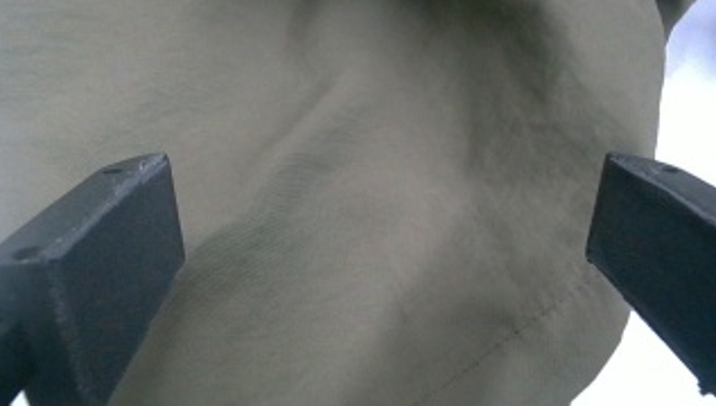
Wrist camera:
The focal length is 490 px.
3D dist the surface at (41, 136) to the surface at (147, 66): 0.04 m.
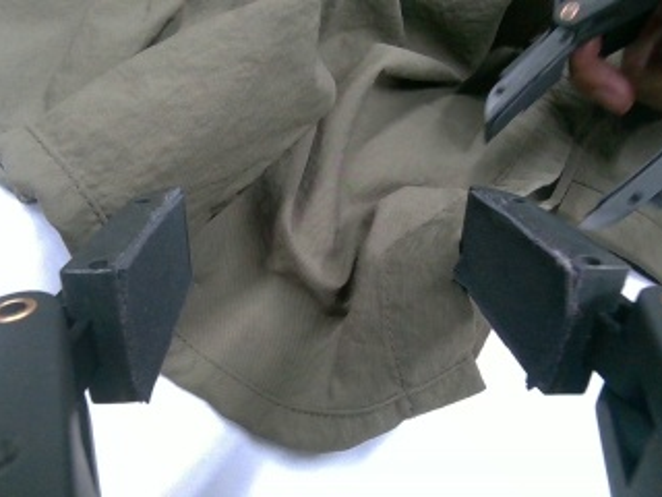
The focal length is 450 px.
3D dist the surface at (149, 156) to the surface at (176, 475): 0.08 m.
